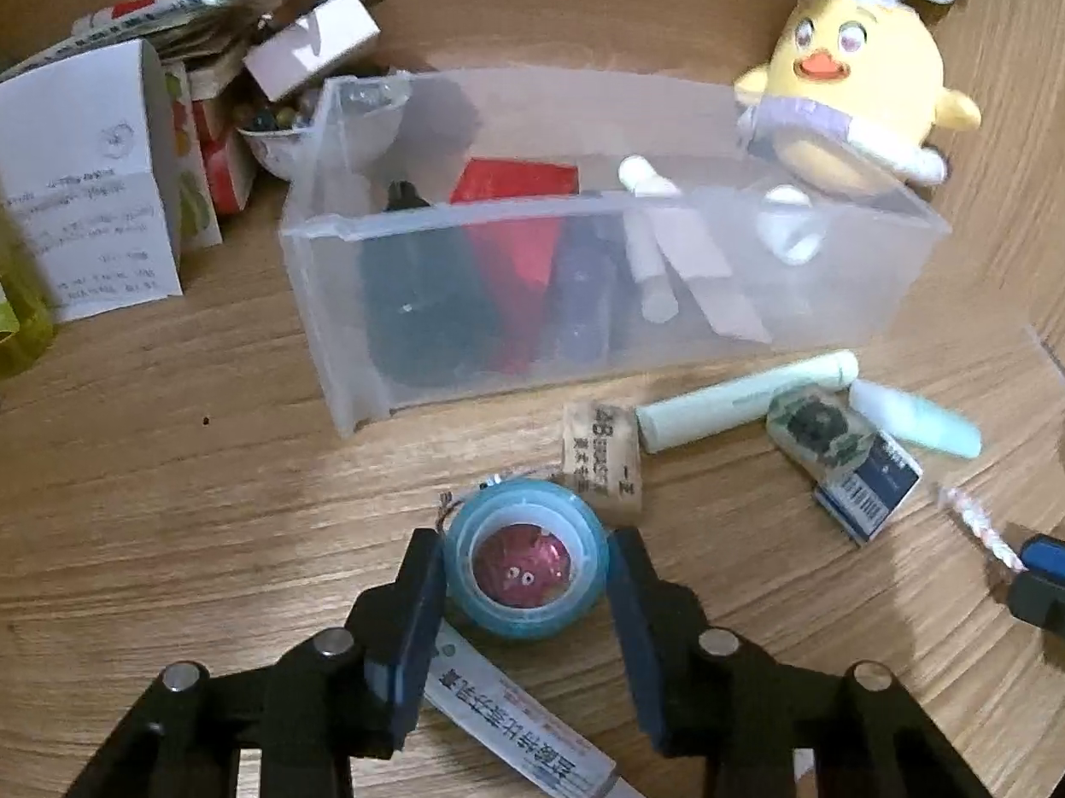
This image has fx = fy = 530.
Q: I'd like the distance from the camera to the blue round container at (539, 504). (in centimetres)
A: ~12.5 cm
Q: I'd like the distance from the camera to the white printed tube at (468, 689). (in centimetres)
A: ~10.9 cm
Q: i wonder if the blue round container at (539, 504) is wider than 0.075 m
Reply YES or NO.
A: NO
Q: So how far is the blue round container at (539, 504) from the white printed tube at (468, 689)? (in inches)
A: ~1.9 in
